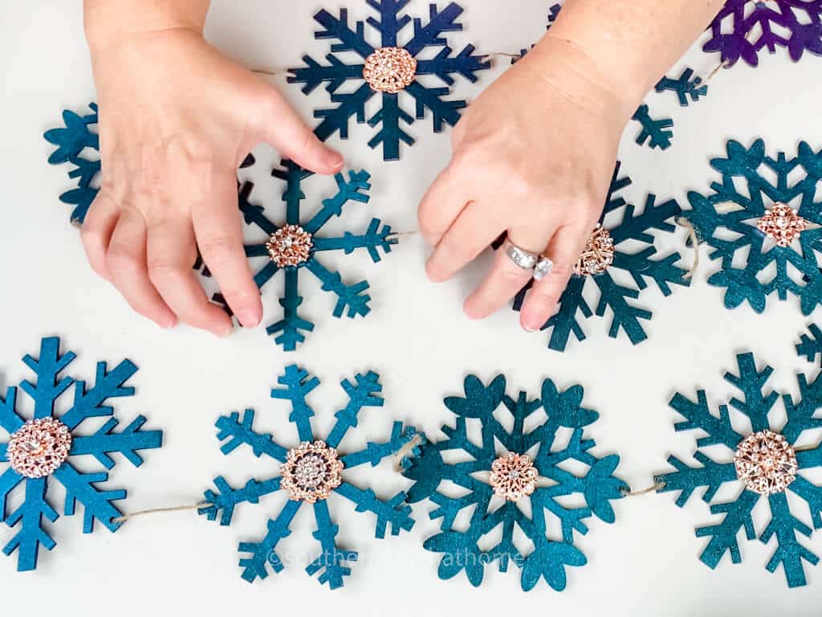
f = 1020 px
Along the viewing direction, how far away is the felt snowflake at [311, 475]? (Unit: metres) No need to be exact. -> 0.52 m
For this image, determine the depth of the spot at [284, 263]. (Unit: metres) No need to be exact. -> 0.54 m
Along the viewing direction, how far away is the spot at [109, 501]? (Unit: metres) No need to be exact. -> 0.52 m
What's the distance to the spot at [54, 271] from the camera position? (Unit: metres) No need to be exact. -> 0.55 m
